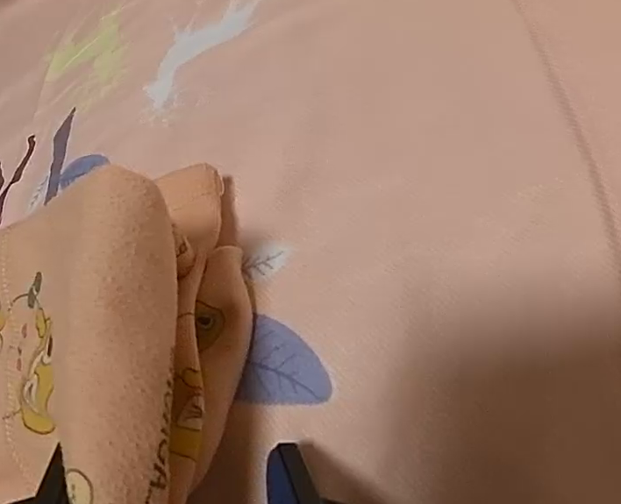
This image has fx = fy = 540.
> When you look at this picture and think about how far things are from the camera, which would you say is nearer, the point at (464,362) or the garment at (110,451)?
garment at (110,451)
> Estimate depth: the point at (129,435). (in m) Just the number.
0.094
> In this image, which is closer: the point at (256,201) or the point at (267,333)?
point at (267,333)
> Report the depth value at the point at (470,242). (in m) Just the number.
0.130
